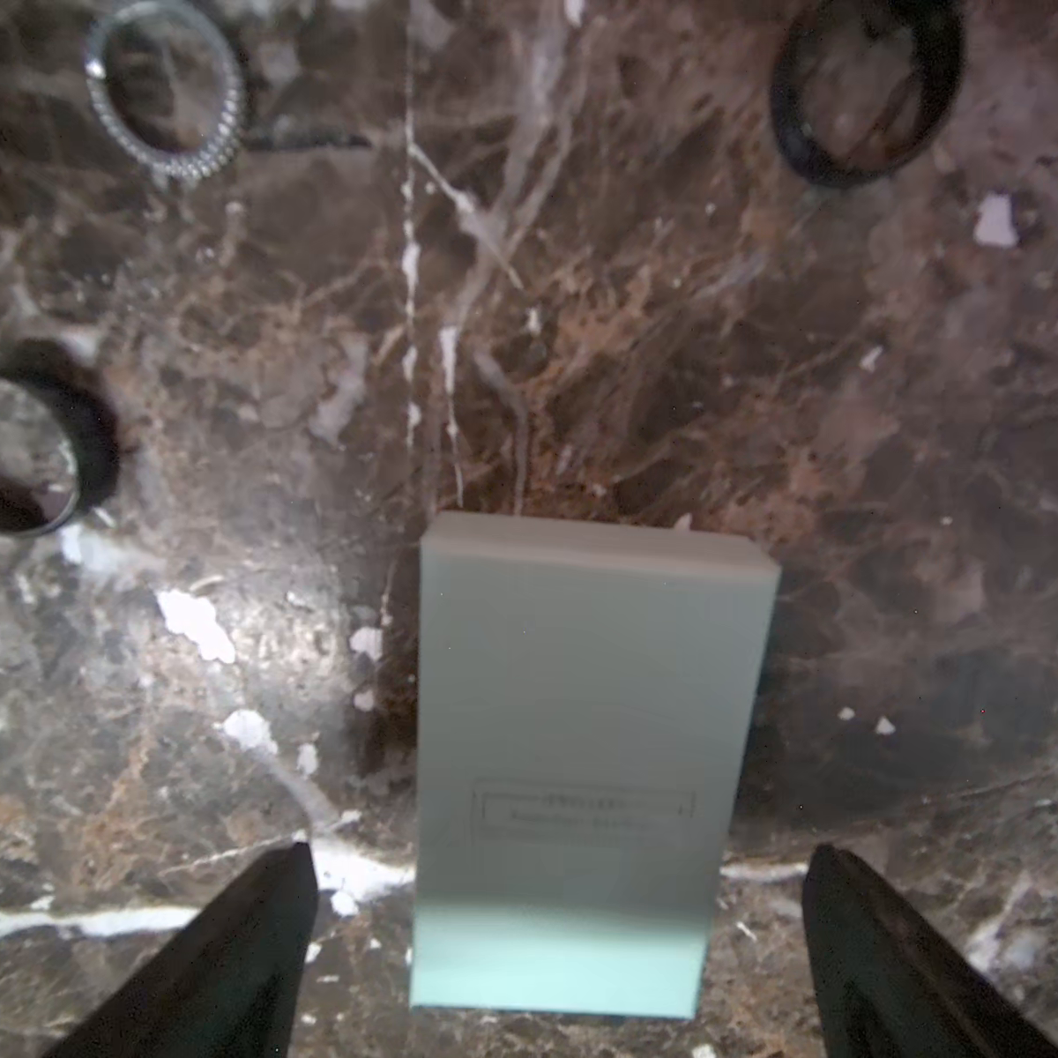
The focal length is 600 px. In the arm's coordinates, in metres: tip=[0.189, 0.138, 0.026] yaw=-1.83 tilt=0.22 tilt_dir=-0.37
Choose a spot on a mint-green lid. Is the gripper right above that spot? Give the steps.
Mint-green lid: at (585, 732)
Spot straight below the gripper: (557, 874)
Offset right in the picture ≈ 0.004 m
Offset up in the picture ≈ 0.024 m
Picture right, in the arm's axes = (cos(yaw), sin(yaw)) = (cos(-1.83), sin(-1.83)) = (-0.256, -0.967)
Picture up, in the arm's axes = (-sin(yaw), cos(yaw)) = (0.967, -0.256)
Move = offset right · picture right + offset up · picture up = 0.004 · (-0.256, -0.967) + 0.024 · (0.967, -0.256) = (0.022, -0.010) m
New position = tip + move = (0.189, 0.138) + (0.022, -0.010) = (0.211, 0.128) m
Distance to move = √(0.022² + (-0.010)²) = 0.024 m
Lined up (within 0.02 m)? 0.024 ≥ 0.02, so no
